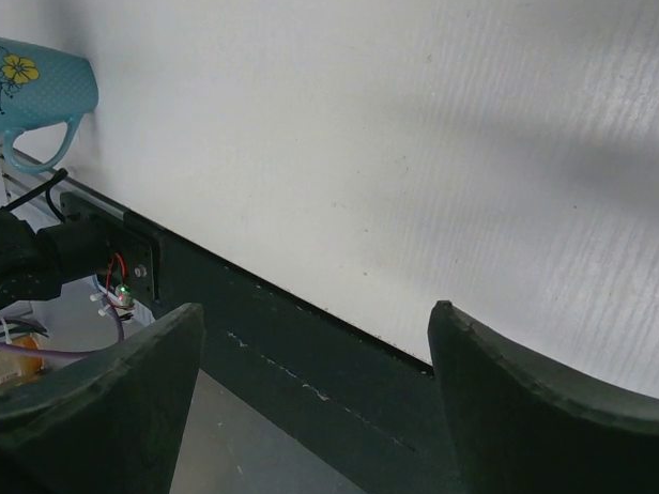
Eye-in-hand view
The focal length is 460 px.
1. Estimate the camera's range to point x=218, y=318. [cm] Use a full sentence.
From the lens, point x=218, y=318 is about 42.2 cm away.
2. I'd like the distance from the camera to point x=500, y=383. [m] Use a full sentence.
Along the camera's viewing axis, point x=500, y=383 is 0.094 m out.
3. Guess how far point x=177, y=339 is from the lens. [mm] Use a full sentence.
In camera coordinates, point x=177, y=339 has a depth of 121 mm.
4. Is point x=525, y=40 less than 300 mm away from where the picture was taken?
Yes.
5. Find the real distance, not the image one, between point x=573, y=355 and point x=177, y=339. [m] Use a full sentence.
distance from point x=573, y=355 to point x=177, y=339 is roughly 0.198 m
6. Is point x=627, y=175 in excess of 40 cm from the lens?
No.
